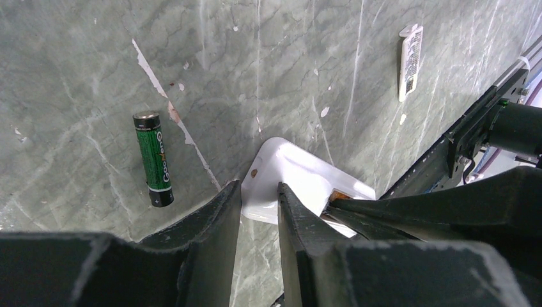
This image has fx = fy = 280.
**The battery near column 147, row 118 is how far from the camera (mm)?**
It's about 108 mm away.

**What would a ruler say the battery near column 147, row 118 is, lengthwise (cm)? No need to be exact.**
Best guess, 4 cm.

